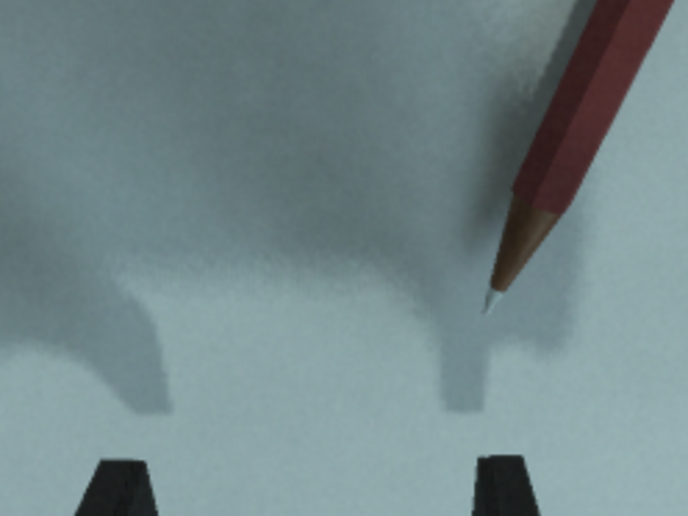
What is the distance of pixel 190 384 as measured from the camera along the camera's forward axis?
0.139 metres

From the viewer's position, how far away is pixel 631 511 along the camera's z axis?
155 millimetres

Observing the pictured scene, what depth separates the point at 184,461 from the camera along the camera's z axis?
15.0 cm

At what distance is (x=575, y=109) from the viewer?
0.319ft

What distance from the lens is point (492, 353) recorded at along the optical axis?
0.133 m

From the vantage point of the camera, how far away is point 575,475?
14.9 centimetres

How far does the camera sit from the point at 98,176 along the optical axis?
116mm
